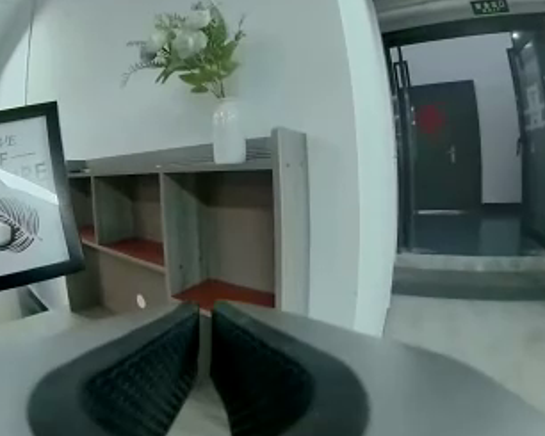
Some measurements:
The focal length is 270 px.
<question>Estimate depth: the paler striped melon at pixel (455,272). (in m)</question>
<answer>Not found.</answer>
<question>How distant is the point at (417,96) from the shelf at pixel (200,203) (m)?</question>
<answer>3.273 metres.</answer>
